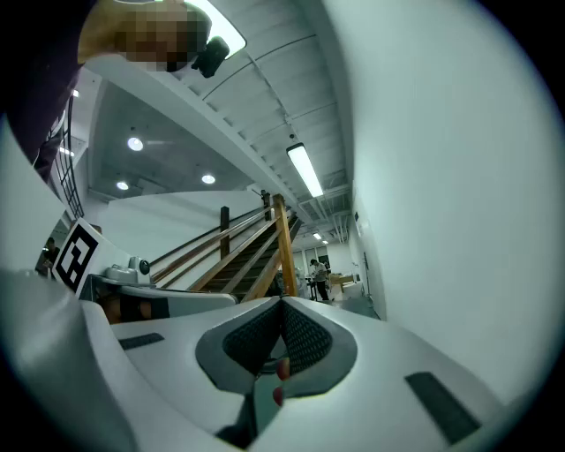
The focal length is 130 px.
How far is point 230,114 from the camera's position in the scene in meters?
1.125

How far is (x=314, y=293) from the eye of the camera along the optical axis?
4.097 metres

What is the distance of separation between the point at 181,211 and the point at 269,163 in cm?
182.5

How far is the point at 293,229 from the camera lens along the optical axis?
3.053m

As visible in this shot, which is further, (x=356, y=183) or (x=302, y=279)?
(x=302, y=279)

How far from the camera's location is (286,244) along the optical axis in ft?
6.833

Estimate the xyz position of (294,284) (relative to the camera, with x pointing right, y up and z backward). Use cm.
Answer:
(18.6, -86.5, -191.3)

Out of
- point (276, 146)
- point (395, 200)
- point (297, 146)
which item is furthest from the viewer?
point (276, 146)

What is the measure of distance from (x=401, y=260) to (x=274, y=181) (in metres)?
1.898

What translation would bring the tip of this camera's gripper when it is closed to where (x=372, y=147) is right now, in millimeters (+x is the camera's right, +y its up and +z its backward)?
(724, 684, -726)

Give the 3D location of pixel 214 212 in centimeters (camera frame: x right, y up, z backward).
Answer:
(-153.5, 34.8, -279.3)

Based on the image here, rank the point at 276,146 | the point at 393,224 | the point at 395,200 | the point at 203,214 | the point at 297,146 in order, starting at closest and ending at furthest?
the point at 395,200, the point at 393,224, the point at 297,146, the point at 276,146, the point at 203,214

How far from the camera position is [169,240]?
1.813 metres

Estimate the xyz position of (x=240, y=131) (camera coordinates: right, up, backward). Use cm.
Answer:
(-50.2, 115.8, -136.1)

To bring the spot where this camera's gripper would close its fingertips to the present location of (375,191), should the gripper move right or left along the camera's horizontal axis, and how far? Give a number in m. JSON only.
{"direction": "right", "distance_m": 0.908}

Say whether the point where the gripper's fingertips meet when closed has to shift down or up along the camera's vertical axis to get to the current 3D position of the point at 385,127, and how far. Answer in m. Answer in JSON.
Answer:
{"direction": "up", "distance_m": 0.649}

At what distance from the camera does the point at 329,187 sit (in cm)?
264.4

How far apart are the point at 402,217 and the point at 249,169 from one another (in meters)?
1.759

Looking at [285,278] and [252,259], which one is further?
[285,278]

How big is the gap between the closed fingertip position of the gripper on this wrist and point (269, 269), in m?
1.706

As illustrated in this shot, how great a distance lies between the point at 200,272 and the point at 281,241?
160.4cm

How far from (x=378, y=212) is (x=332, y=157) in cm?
125.0

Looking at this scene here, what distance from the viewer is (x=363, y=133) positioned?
89.2 cm

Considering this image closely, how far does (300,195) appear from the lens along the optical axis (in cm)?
296.7

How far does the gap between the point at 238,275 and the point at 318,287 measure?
13.074ft

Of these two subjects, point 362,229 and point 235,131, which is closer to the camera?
point 235,131

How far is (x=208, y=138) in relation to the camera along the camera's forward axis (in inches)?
45.14
